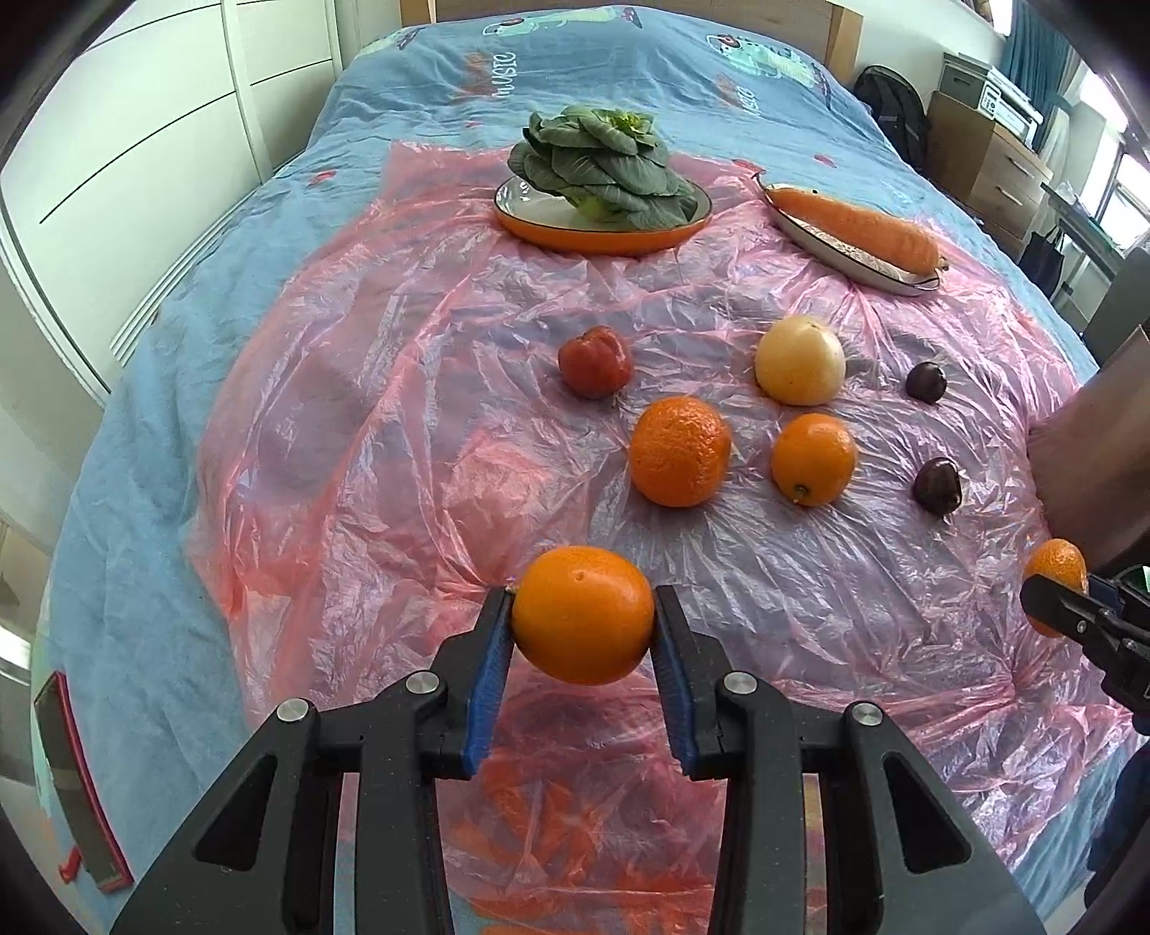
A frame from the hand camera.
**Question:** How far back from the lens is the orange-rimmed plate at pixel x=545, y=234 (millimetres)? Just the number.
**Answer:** 261

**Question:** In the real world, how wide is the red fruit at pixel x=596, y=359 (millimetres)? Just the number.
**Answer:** 33

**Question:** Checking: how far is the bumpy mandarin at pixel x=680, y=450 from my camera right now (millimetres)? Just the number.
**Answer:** 161

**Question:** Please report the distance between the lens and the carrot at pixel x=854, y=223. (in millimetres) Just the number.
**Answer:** 274

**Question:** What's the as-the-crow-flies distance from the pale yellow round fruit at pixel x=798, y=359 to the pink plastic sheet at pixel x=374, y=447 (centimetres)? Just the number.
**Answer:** 20.0

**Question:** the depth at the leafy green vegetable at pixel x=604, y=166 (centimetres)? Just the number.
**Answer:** 24.3

